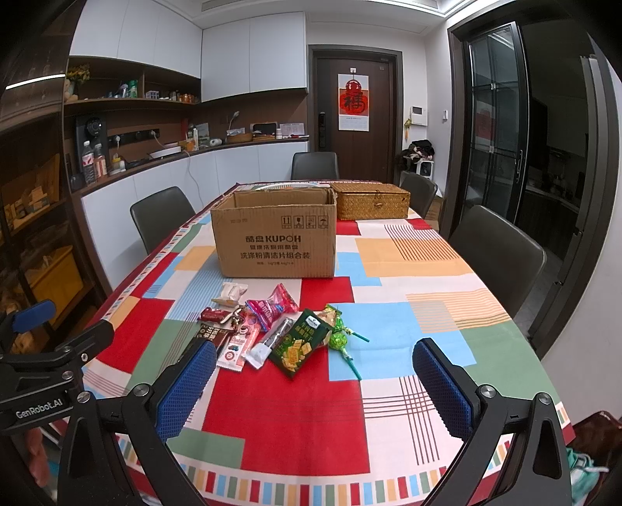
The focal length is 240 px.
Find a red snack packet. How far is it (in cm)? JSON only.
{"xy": [279, 303], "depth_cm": 37.5}
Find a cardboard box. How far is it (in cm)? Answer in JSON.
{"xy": [266, 232], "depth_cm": 42.2}
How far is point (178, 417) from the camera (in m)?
0.064
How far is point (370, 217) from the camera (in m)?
0.763
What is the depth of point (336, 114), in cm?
218.8
